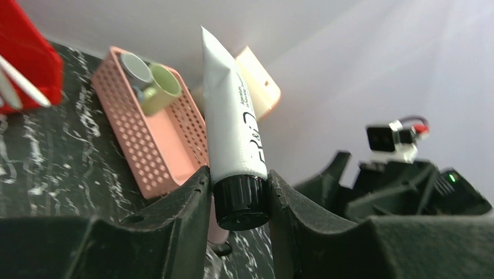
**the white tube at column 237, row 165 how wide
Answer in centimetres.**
About 2.9 centimetres

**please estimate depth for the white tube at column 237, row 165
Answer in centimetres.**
About 12.8 centimetres

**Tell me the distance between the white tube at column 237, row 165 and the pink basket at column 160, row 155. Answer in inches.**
About 12.7 inches

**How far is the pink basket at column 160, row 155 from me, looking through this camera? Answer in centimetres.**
About 42.1 centimetres

